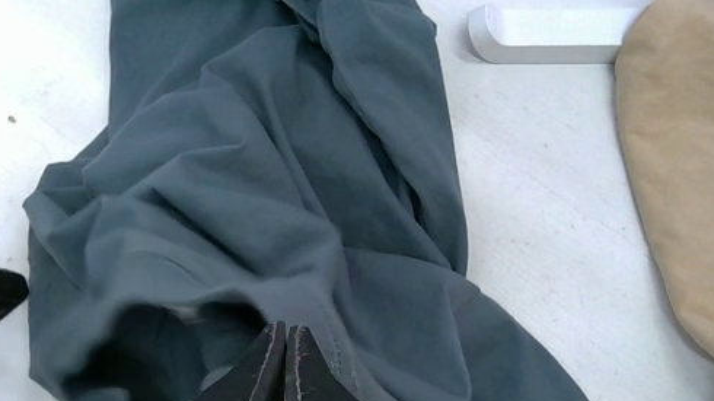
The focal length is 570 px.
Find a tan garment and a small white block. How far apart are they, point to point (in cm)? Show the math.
Tan garment: at (704, 166), depth ≈ 35.8 cm
Small white block: at (544, 32), depth ≈ 37.8 cm
Gap in the image plane ≈ 13.2 cm
Depth gap = 37.8 − 35.8 = 2.0 cm
Total distance = √(gap in the image plane² + depth gap²) = √(13.2² + 2.0²) = 13.4 cm
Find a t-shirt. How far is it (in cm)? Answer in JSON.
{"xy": [281, 166], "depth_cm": 32.0}
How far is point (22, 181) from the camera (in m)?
0.388
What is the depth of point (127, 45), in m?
0.396
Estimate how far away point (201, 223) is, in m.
0.284
